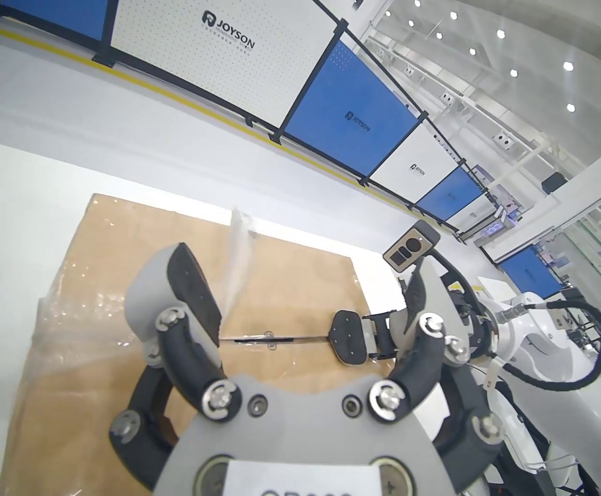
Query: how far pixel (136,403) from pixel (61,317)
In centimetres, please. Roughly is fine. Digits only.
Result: 11
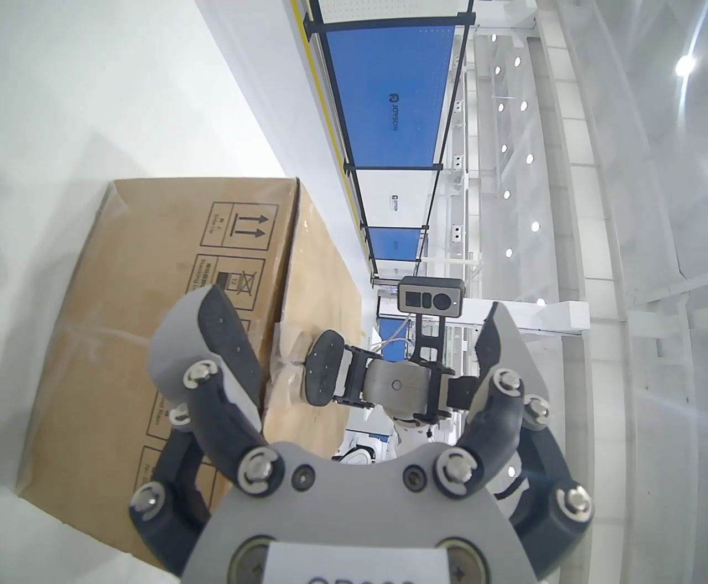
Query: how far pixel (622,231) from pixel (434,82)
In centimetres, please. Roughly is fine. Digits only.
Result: 429
